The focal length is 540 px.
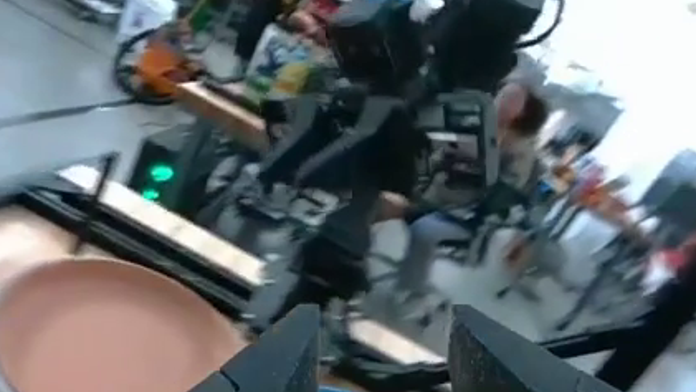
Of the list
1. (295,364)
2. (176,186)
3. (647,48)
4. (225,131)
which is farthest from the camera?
(647,48)

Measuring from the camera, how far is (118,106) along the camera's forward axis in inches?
152.88

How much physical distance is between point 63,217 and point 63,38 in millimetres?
4719

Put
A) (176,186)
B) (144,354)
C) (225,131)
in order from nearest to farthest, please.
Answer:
(144,354), (225,131), (176,186)

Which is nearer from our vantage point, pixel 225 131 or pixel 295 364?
pixel 295 364

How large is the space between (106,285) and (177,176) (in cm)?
172.4

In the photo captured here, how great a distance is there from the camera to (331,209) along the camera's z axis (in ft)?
2.042

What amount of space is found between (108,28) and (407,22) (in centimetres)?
583.7

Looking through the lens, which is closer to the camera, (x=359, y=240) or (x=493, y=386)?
(x=493, y=386)

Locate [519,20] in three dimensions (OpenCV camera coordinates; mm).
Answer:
(118, -120, 377)

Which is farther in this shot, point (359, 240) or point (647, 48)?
point (647, 48)

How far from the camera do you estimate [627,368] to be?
0.611 m

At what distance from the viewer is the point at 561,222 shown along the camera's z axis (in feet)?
13.955

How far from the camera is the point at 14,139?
269.8cm

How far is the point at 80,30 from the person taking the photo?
4.990 m

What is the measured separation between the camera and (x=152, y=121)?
3976 millimetres

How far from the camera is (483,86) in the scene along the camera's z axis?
1.303ft

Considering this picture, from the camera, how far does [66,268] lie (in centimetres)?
42.0

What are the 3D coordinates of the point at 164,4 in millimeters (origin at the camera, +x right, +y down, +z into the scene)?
(-1683, -1751, 5016)

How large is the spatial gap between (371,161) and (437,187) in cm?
4.7

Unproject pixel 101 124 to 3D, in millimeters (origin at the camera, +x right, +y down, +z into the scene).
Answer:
(-1582, -453, 3454)

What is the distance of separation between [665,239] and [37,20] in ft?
18.254

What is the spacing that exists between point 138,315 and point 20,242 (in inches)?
9.34
